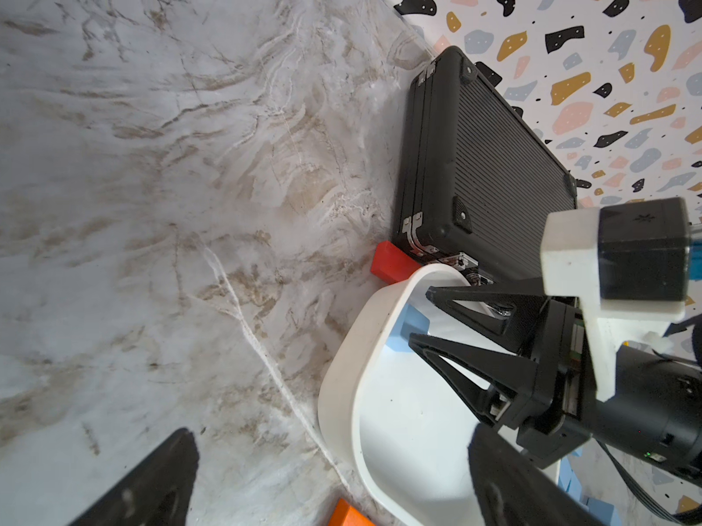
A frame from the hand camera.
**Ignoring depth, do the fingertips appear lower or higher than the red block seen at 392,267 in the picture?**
lower

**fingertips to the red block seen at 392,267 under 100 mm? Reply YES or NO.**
NO

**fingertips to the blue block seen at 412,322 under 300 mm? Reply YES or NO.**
YES

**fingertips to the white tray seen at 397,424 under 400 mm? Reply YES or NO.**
YES

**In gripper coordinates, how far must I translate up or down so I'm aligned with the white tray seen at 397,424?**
down by 140 mm

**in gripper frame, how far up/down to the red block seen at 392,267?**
down by 30 mm

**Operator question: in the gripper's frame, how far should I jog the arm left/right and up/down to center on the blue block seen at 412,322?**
right by 63 mm and down by 53 mm

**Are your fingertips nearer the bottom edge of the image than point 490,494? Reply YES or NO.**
NO

